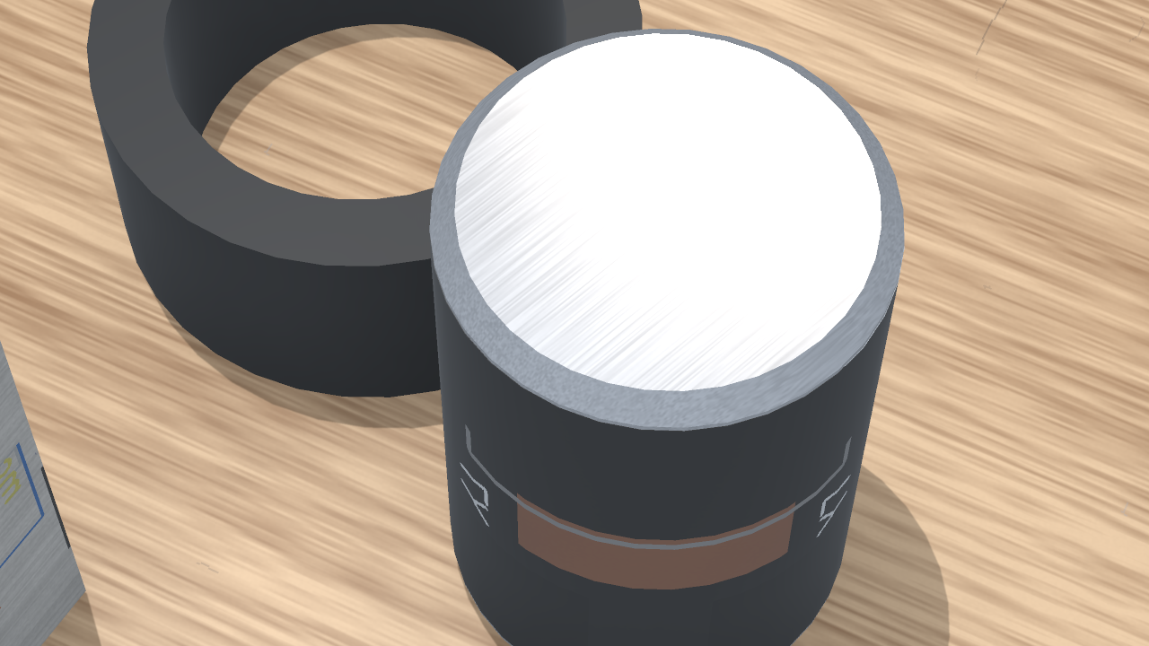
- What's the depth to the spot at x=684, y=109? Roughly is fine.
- approx. 43 centimetres
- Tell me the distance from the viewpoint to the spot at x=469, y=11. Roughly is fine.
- approx. 57 centimetres
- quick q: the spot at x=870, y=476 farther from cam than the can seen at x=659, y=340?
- yes
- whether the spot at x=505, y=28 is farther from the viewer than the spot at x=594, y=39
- yes
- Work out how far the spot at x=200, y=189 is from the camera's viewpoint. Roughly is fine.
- approx. 50 centimetres
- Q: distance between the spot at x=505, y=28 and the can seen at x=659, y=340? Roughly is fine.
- approx. 17 centimetres
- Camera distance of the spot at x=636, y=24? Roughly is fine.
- approx. 52 centimetres
